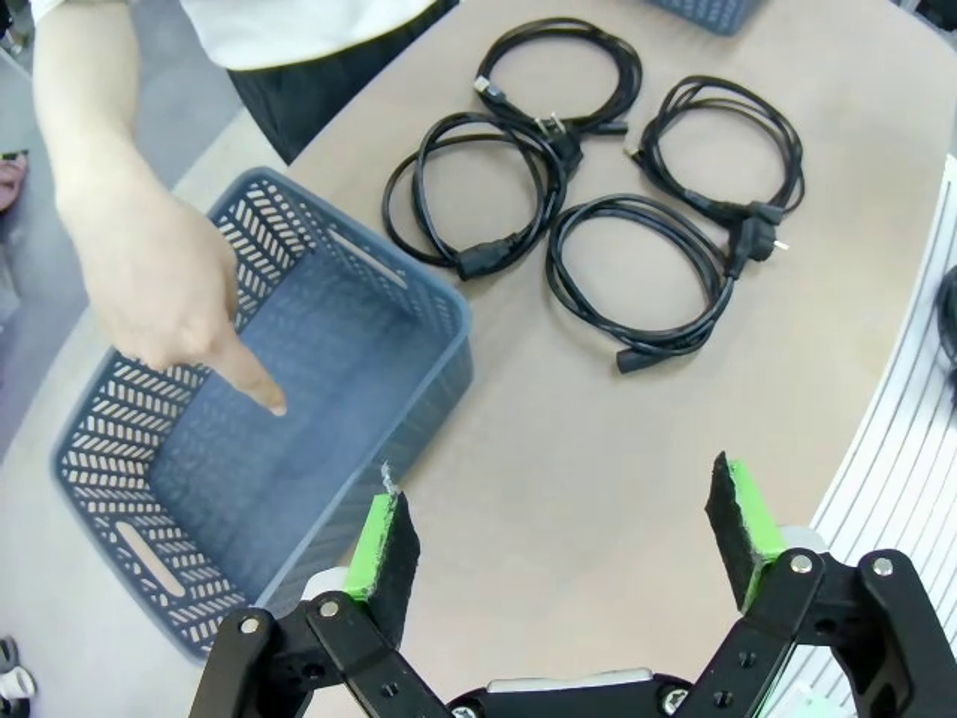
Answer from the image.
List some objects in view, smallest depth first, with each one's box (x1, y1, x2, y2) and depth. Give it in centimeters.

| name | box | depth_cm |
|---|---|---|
| coiled black power cable | [546, 194, 736, 374] | 41.1 |
| coiled black power cable | [631, 76, 804, 262] | 41.5 |
| blue plastic basket | [54, 169, 473, 658] | 44.0 |
| coiled black power cable | [381, 112, 568, 280] | 46.2 |
| coiled black power cable | [474, 16, 643, 136] | 48.1 |

